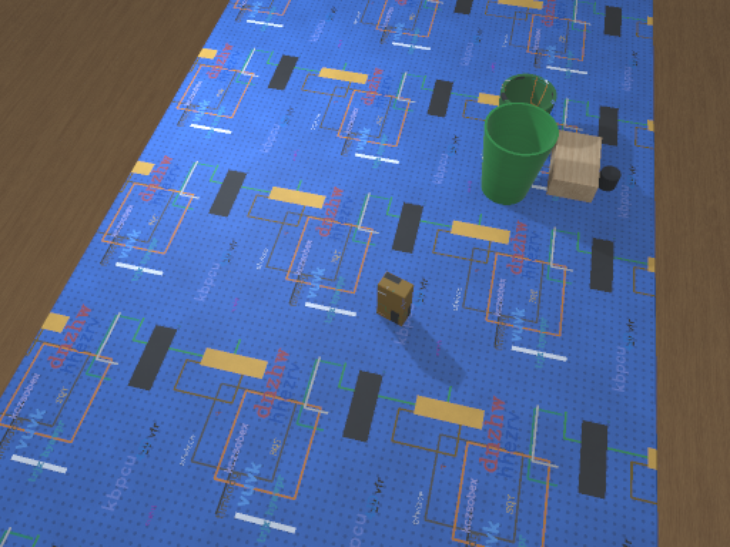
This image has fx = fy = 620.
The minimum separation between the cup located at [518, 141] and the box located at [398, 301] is 8 inches.
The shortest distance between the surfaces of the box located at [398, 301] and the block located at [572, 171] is 10 inches.
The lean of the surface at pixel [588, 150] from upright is 90 deg.
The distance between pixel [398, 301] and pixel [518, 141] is 11 inches.
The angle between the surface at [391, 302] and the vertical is 0 deg.
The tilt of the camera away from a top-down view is 32 deg.
